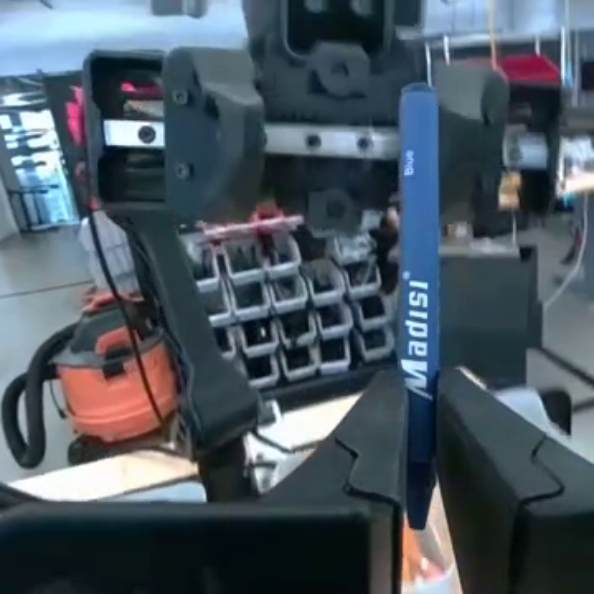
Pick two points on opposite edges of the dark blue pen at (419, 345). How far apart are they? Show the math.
True size ≈ 8.6 cm
Opposite edges: (419, 84), (419, 530)
Size in the image = 530 − 84 = 446 px
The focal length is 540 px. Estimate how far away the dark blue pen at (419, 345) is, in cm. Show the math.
Distance = focal length × true size / size in the image = 540 × 8.6 / 446 = 10.4 cm
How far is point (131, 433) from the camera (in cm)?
205.1
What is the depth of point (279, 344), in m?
2.205
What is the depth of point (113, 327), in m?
2.079
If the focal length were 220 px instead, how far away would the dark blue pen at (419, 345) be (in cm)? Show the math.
Distance = focal length × true size / size in the image = 220 × 8.6 / 446 = 4.2 cm
